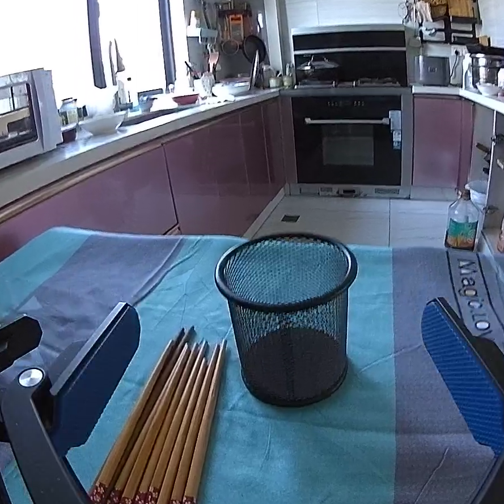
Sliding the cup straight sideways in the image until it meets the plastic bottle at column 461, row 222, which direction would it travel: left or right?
right
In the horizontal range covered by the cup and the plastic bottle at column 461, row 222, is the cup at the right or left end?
left
